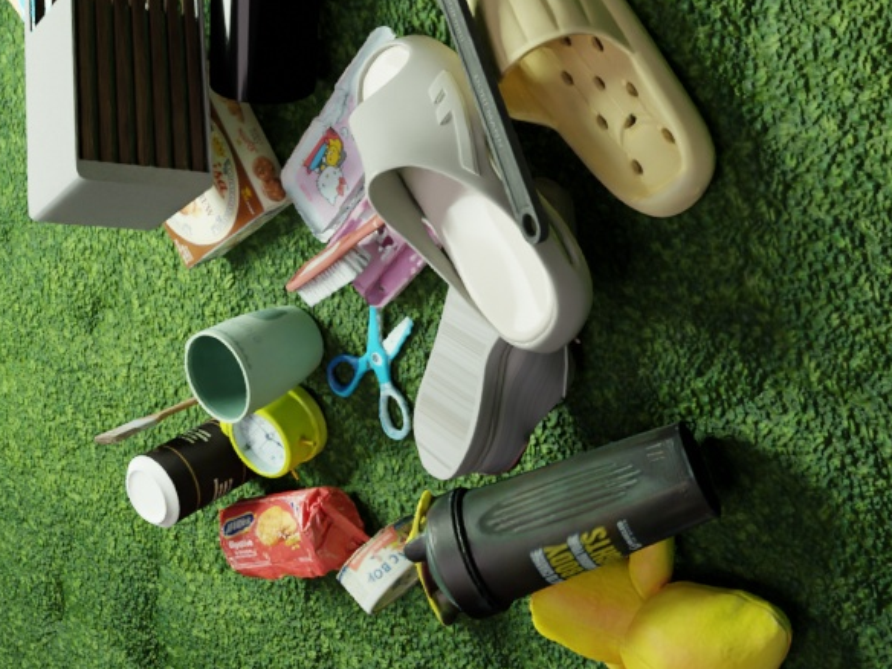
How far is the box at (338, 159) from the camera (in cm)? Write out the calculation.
Edges: (369, 34), (382, 306)
Physical size across the line of sight: about 21.5 cm
Size in pixels = sqrt((382 - 369)^2 + (306 - 34)^2) = 272 px
Focal length: about 1400 px
Distance from the camera = focal length * physical size / size in pixels = 1400 * 21.5 / 272 = 110.7 cm
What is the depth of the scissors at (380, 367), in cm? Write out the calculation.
Edges: (405, 317), (403, 438)
Physical size across the line of sight: about 10.4 cm
Size in pixels = sqrt((405 - 403)^2 + (438 - 317)^2) = 121 px
Distance from the camera = focal length * physical size / size in pixels = 1400 * 10.4 / 121 = 120.3 cm
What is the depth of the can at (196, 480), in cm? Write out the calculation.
Edges: (130, 503), (232, 446)
Physical size across the line of sight: about 11.0 cm
Size in pixels = sqrt((232 - 130)^2 + (503 - 446)^2) = 117 px
Distance from the camera = focal length * physical size / size in pixels = 1400 * 11.0 / 117 = 131.6 cm
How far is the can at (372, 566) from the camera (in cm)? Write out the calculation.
Edges: (339, 581), (410, 523)
Physical size across the line of sight: about 7.9 cm
Size in pixels = sqrt((410 - 339)^2 + (581 - 523)^2) = 92 px
Distance from the camera = focal length * physical size / size in pixels = 1400 * 7.9 / 92 = 120.2 cm
